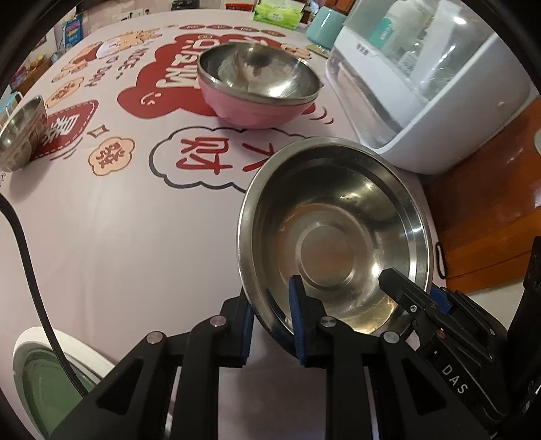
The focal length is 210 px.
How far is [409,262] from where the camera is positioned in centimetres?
13.9

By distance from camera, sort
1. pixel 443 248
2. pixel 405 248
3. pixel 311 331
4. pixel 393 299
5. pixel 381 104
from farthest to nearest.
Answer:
pixel 443 248, pixel 381 104, pixel 405 248, pixel 393 299, pixel 311 331

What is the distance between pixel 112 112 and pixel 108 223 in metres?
0.152

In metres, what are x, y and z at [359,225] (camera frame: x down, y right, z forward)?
(-0.004, 0.076, 0.165)

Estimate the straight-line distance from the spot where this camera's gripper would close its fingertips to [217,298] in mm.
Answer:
40

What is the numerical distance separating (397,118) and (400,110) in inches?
0.40

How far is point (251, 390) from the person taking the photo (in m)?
0.121

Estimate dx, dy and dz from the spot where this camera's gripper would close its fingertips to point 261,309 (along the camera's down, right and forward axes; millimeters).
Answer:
(3, -4, -38)

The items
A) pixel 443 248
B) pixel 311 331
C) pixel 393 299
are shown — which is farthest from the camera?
pixel 443 248

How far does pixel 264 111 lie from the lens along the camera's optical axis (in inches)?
5.78

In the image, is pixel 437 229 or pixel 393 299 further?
pixel 437 229

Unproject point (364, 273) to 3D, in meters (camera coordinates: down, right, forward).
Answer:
(0.036, 0.078, 0.156)

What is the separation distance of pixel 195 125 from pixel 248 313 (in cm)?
18.7

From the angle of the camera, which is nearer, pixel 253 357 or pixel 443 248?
pixel 253 357

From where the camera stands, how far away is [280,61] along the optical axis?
0.171 m

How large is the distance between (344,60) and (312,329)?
327 millimetres

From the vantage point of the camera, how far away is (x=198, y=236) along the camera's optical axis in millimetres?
152

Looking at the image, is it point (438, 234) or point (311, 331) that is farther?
point (438, 234)

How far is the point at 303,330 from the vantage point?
0.245ft

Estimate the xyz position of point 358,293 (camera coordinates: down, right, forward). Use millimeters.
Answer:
(51, 71, 149)

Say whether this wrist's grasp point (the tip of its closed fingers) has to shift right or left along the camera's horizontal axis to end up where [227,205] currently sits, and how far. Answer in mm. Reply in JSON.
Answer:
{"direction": "left", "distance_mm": 33}

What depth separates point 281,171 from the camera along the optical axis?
0.408 ft

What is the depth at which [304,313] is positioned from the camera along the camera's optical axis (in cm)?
8.4

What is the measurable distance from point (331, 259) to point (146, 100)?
268 mm

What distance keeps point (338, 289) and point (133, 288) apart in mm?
157

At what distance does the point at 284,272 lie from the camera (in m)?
0.145

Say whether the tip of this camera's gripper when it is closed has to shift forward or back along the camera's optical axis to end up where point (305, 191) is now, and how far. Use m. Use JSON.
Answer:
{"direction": "forward", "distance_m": 0.024}
